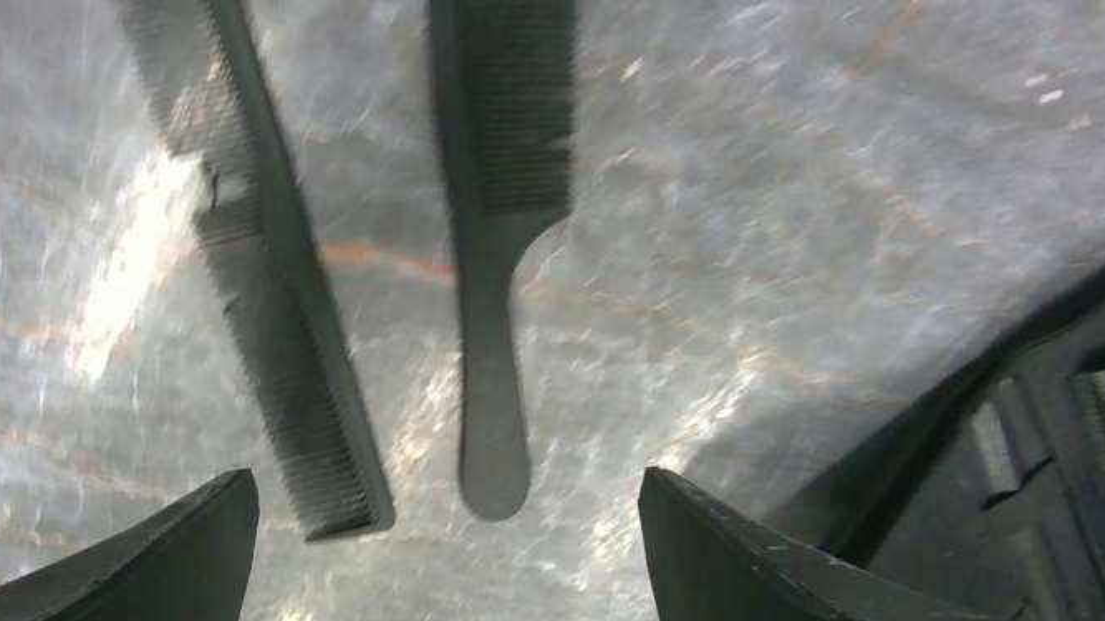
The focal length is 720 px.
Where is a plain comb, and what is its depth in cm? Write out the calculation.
Location: (275, 298)
Edge pixels: (212, 277), (315, 243)
Size in the image = sqrt((315 - 212)**2 + (277 - 243)**2) = 108 px
Physical size ~ 2.8 cm
Depth = focal length * physical size / size in the image = 720 * 2.8 / 108 = 18.7 cm
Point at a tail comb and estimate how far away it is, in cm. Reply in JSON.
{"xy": [496, 249], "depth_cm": 19.0}
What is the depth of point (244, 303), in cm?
18.7
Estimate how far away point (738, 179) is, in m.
0.193
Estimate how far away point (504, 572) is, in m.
0.236
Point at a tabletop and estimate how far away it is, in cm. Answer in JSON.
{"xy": [771, 249], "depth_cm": 20.3}
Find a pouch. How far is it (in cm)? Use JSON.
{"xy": [1052, 431], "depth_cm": 23.4}
